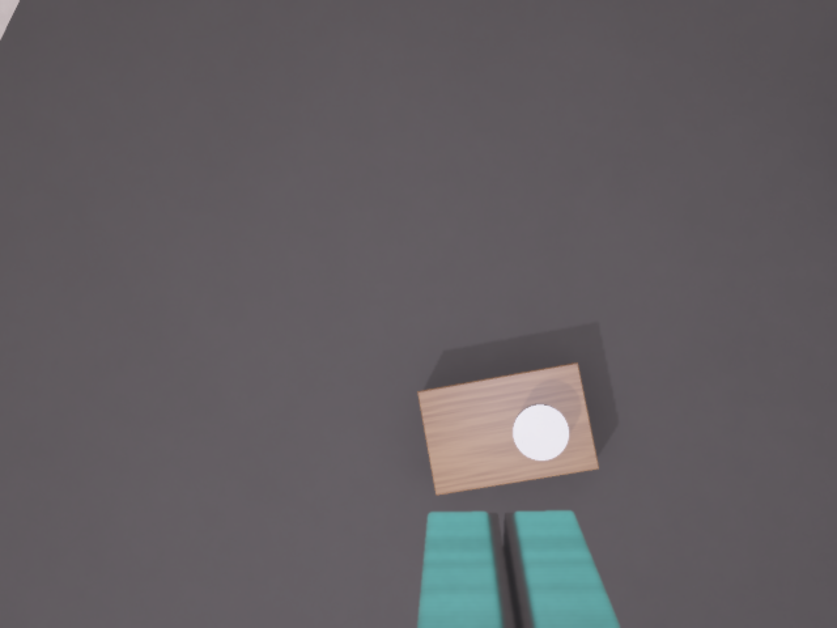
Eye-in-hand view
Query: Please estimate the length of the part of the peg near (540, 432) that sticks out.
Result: 1.2cm
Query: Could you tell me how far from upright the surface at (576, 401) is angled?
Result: 90°
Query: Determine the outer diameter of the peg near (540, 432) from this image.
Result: 2.5cm
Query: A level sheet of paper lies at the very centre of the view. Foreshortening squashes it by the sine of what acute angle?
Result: 81°
